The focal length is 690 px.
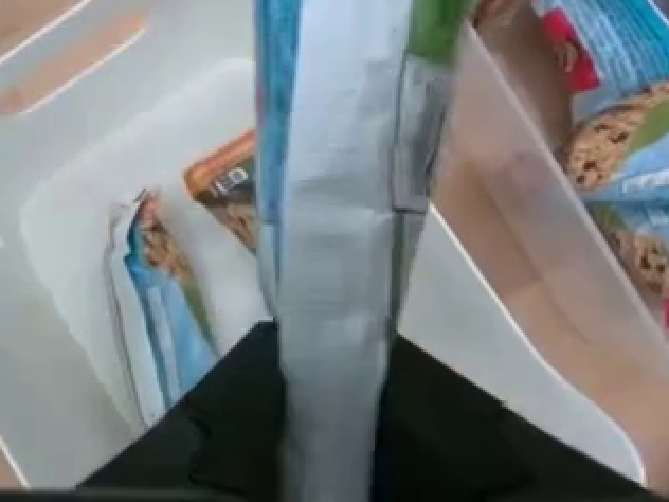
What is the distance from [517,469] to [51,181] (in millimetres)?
224

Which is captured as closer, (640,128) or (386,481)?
(386,481)

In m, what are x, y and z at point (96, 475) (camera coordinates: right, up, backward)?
(-0.021, -0.020, -0.060)

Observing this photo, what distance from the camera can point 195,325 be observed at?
0.227 metres

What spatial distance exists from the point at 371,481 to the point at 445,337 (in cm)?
16.5

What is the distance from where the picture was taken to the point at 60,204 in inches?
9.69

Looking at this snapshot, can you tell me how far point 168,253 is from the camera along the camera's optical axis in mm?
226

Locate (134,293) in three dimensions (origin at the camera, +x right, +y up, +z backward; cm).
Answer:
(-6.8, -1.4, -22.7)

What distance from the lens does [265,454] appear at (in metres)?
0.071

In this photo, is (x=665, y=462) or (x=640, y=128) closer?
(x=640, y=128)

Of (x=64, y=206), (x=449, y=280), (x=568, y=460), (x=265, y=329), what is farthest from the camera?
(x=64, y=206)

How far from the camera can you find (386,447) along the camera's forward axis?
0.076m

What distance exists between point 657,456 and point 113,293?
0.199 m

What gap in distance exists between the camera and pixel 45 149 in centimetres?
23.0

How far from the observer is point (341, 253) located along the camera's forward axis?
83mm

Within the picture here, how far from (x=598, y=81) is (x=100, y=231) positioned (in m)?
0.180

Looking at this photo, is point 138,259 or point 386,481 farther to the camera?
point 138,259

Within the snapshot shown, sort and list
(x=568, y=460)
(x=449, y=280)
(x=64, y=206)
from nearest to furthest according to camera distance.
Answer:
(x=568, y=460), (x=449, y=280), (x=64, y=206)

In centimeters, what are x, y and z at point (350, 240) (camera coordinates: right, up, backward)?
(0.2, 0.1, -8.3)

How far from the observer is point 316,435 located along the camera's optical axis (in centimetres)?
8.3

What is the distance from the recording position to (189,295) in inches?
8.97

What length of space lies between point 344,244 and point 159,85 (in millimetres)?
177

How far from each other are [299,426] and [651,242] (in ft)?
0.645
